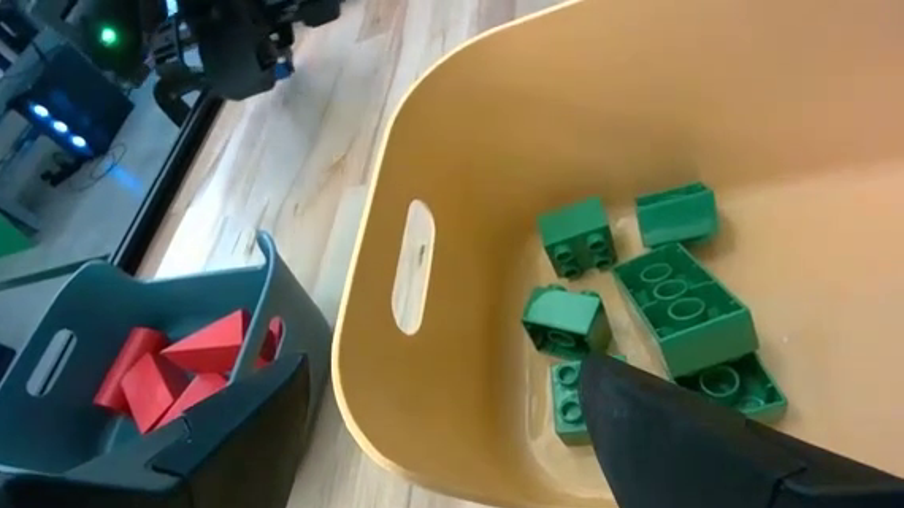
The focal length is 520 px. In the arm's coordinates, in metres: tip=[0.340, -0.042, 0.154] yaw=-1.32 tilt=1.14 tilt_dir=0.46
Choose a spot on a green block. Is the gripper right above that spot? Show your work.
Green block: at (698, 319)
Going straight down, the gripper lands at: (530, 491)
Gap right in the image ≈ 0.070 m
Gap up in the image ≈ 0.063 m
Image right, in the arm's axes = (cos(yaw), sin(yaw)) = (cos(-1.32), sin(-1.32)) = (0.248, -0.969)
Image up, in the arm's axes = (-sin(yaw), cos(yaw)) = (0.969, 0.248)
Move = gap right × image right + gap up × image up = 0.070 × (0.248, -0.969) + 0.063 × (0.969, 0.248) = (0.078, -0.052) m
New position = tip + move = (0.340, -0.042) + (0.078, -0.052) = (0.418, -0.094) m
Length of the move = √(0.078² + (-0.052)²) = 0.094 m
Lined up (within 0.02 m)? 0.094 ≥ 0.02, so no
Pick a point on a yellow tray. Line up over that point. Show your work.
Yellow tray: at (616, 100)
Going straight down, the gripper lands at: (530, 491)
Gap right in the image ≈ 0.071 m
Gap up in the image ≈ 0.156 m
Image right, in the arm's axes = (cos(yaw), sin(yaw)) = (cos(-1.32), sin(-1.32)) = (0.248, -0.969)
Image up, in the arm's axes = (-sin(yaw), cos(yaw)) = (0.969, 0.248)
Move = gap right × image right + gap up × image up = 0.071 × (0.248, -0.969) + 0.156 × (0.969, 0.248) = (0.169, -0.030) m
New position = tip + move = (0.340, -0.042) + (0.169, -0.030) = (0.509, -0.072) m
Length of the move = √(0.169² + (-0.030)²) = 0.172 m
Already lined up (within 0.02 m)? 0.172 ≥ 0.02, so no
